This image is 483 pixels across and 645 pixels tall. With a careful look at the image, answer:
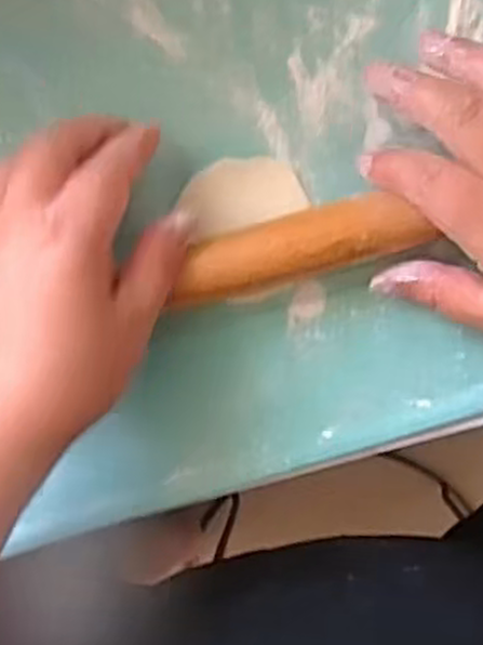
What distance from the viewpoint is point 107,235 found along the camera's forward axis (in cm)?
30.7

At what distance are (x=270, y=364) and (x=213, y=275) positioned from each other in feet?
0.166

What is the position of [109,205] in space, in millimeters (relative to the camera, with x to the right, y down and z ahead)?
(-48, -41, 311)

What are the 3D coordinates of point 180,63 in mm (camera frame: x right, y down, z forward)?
(-26, -108, 371)

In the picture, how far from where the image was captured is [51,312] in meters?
0.296

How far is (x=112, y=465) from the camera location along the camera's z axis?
366 millimetres

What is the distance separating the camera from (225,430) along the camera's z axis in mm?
366

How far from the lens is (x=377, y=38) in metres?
0.367

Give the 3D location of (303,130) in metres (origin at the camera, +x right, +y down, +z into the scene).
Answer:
(0.025, -0.079, 0.368)

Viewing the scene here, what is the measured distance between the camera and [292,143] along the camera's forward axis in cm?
36.8

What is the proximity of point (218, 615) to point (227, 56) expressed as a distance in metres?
0.230

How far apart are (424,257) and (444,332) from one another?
1.29 inches

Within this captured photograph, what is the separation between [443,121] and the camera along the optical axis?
321mm

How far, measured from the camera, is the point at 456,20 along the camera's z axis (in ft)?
1.197

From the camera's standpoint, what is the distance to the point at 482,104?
12.46 inches
